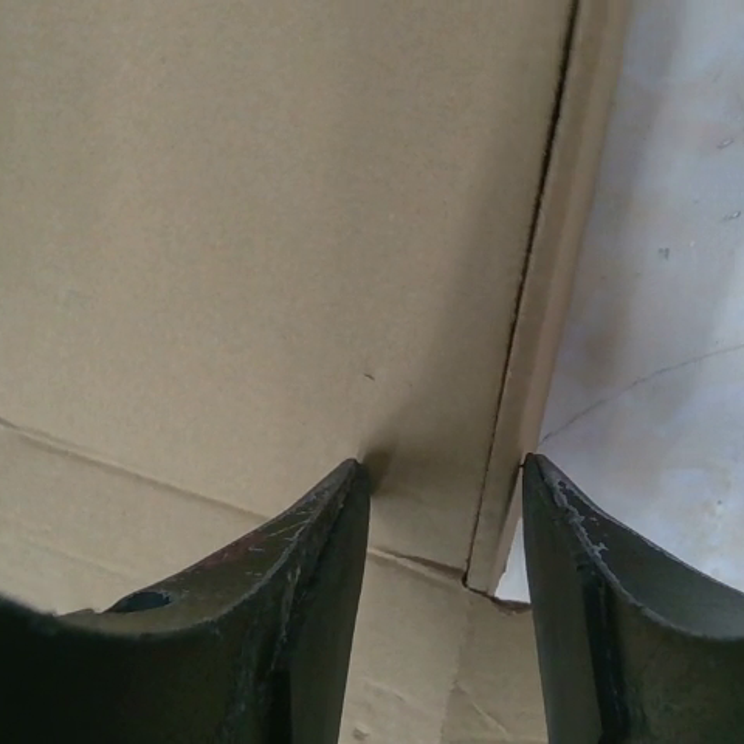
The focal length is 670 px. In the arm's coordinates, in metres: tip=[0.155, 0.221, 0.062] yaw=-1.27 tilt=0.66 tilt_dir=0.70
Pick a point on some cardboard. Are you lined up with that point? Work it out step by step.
Cardboard: pixel (172, 208)
Spot straight below the gripper: (456, 454)
Error right in the image ≈ -0.073 m
Error up in the image ≈ 0.056 m
Image right, in the arm's axes = (cos(yaw), sin(yaw)) = (cos(-1.27), sin(-1.27)) = (0.296, -0.955)
Image up, in the arm's axes = (-sin(yaw), cos(yaw)) = (0.955, 0.296)
Move = error right * image right + error up * image up = -0.073 * (0.296, -0.955) + 0.056 * (0.955, 0.296) = (0.032, 0.086) m
Target = tip + move = (0.155, 0.221) + (0.032, 0.086) = (0.187, 0.307) m
Length of the move = sqrt(0.032^2 + 0.086^2) = 0.092 m
Lined up (within 0.02 m)? 0.092 >= 0.02, so no
